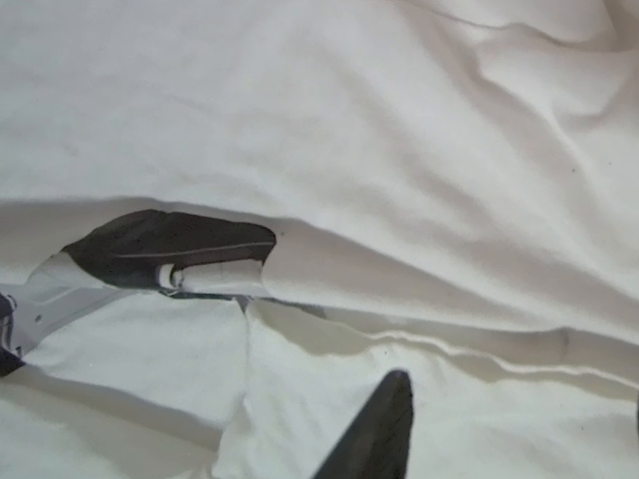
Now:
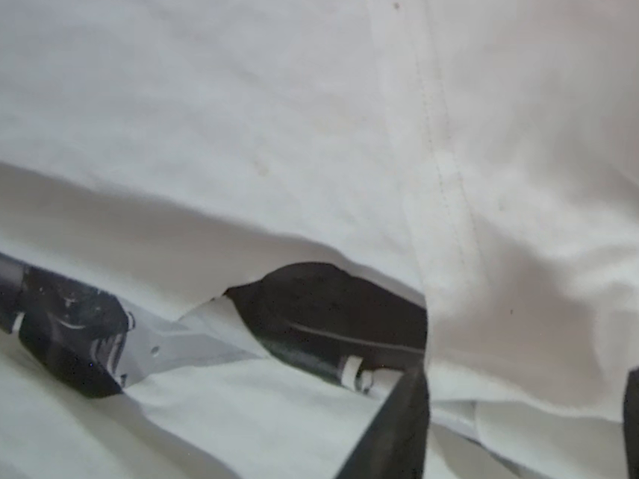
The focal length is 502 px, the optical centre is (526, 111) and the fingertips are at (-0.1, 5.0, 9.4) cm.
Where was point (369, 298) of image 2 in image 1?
[180, 224]
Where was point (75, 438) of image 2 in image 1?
out of view
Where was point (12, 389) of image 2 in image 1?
out of view
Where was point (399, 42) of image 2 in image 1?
[147, 18]
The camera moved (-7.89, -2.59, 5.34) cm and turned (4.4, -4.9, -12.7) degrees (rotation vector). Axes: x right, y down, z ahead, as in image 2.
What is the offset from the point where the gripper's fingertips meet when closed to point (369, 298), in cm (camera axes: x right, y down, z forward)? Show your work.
In image 1: (180, 224)
Lens distortion: small
Without the rotation = (180, 224) rotated by (-4.4, 4.9, 12.7) degrees = (216, 186)
Parallax in x = 216 - 369 = -153 px
Pixels from centre = 216 - 526 = -310 px
Depth = (focal length · move right - pixels from centre · move ahead) / parallax = (502 · (-7.89) - (-310) · 5.34) / (-153) = (-3960.78 - (-1655.4)) / (-153) = -2305.38 / (-153) = 15.1 cm
Right of the camera ≈ -4.7 cm
Down from the camera ≈ 5.2 cm
From the fingertips = (right, down, depth) - fingertips = (-4.7, 5.2, 15.1) - (-0.1, 5.0, 9.4) = (-4.6, 0.2, 5.7) cm
Between the fingers? no
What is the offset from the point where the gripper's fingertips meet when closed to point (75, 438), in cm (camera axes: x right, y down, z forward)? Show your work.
In image 1: out of view, so can't triangulate
Depth ≈ 18.8 cm
Right of the camera ≈ -16.9 cm
Down from the camera ≈ 11.4 cm
From the fingertips = (right, down, depth) - fingertips = (-16.9, 11.4, 18.8) - (-0.1, 5.0, 9.4) = (-16.8, 6.4, 9.4) cm
Between the fingers? no
